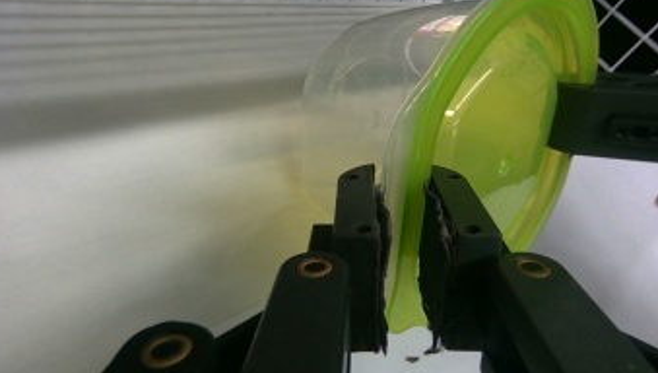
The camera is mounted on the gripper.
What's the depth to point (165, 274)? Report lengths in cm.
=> 12.9 cm
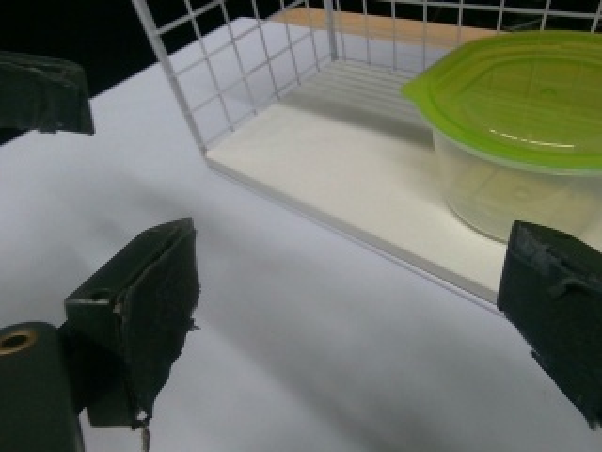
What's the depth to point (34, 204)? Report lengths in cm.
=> 30.3 cm
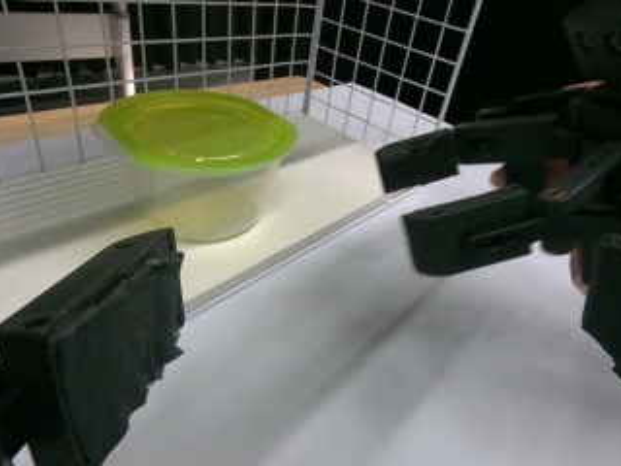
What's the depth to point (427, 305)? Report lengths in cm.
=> 26.6 cm
